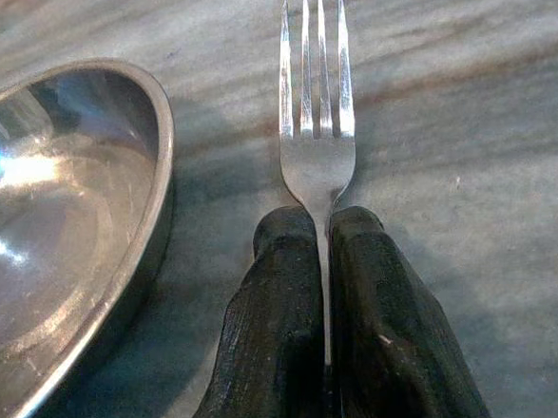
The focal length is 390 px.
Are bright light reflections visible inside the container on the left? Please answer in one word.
Yes

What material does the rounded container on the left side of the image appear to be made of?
The container appears to be made of shiny metal.

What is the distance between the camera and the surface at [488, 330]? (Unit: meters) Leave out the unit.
0.082

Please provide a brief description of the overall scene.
Two black gripper fingers extend from the bottom of the image on either side of a fork's handle, with its four tines pointing towards the top. A shiny bowl is partly visible on the left. Both items are on a grey, streaked surface.

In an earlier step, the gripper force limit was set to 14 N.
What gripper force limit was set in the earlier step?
14 N

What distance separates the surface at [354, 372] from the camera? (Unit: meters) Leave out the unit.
0.069

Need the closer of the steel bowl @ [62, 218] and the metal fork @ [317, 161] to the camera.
metal fork

